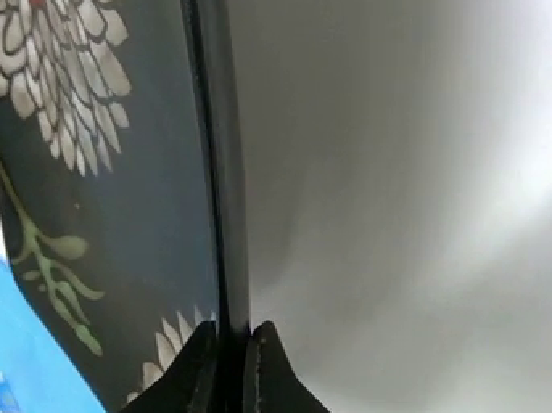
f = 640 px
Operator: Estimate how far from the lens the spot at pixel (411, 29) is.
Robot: approx. 0.185 m
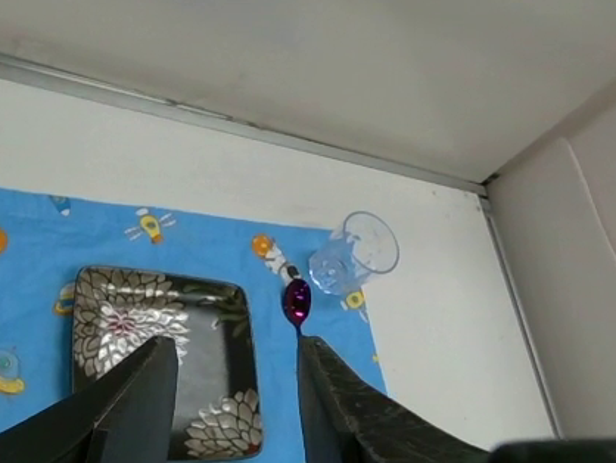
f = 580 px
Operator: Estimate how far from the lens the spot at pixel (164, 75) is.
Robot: approx. 0.722 m
